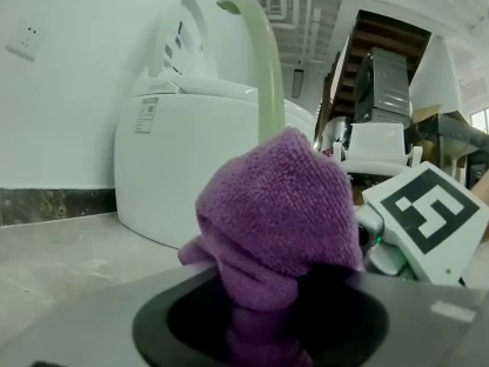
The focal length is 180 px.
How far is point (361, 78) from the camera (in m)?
1.937
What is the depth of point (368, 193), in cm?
13.1
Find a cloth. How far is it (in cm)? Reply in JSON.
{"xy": [275, 214], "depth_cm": 7.9}
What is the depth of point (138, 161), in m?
0.442
